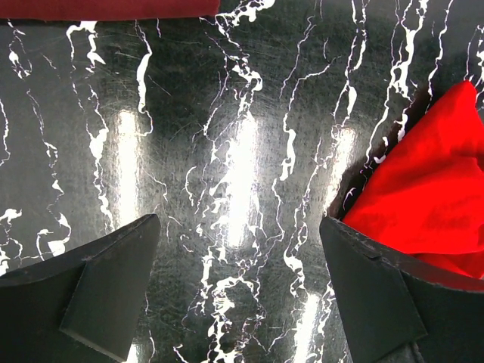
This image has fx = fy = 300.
Query: The red cloth at pixel (419, 206) would fall on which page of a book spread, left or right, if the image is printed as-is?
Result: right
Query: Suppose the image is cut in two down the middle and only the right piece is saved. Is the part of the red fabric at pixel (71, 14) in the saved piece?
Result: no
